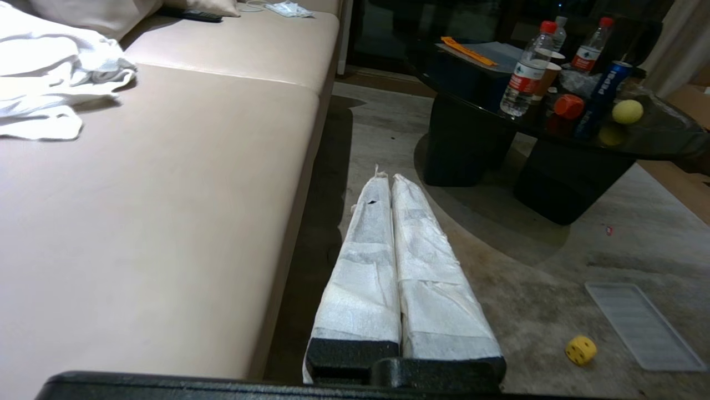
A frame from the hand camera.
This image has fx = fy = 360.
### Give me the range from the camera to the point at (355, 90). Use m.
Around 2.054 m.

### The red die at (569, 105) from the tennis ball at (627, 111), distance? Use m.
I'd say 0.179 m.

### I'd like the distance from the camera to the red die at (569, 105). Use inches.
36.3 in, roughly.

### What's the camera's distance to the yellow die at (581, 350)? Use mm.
It's about 858 mm away.

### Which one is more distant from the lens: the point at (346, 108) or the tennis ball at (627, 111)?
My answer is the point at (346, 108).

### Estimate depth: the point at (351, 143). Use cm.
That's 155.5 cm.

